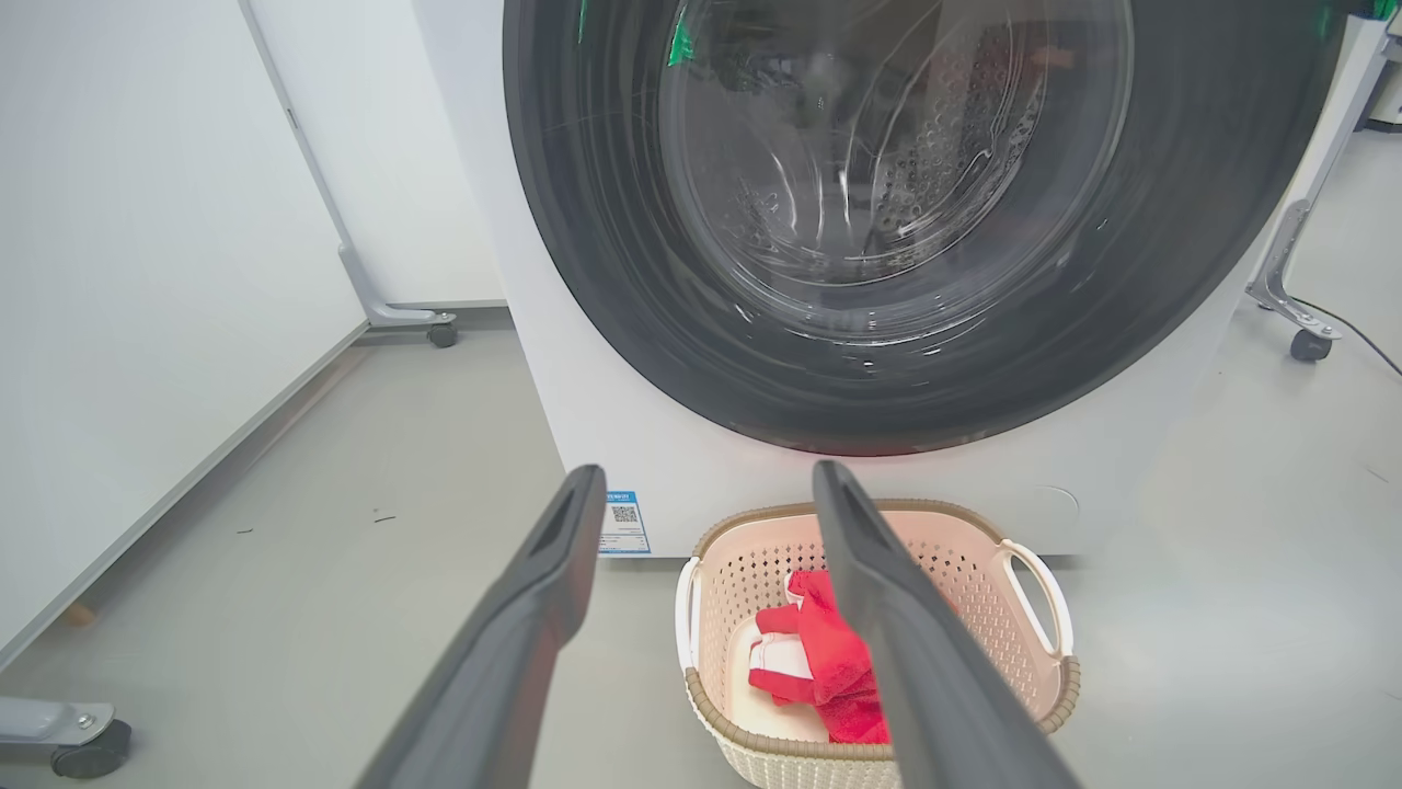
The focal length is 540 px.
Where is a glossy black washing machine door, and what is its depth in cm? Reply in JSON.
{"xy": [613, 273], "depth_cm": 38.2}
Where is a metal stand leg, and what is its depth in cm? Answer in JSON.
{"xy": [1293, 306], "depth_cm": 89.7}
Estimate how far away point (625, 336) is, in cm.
40.8
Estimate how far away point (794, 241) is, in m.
0.43
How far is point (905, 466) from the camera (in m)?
0.50
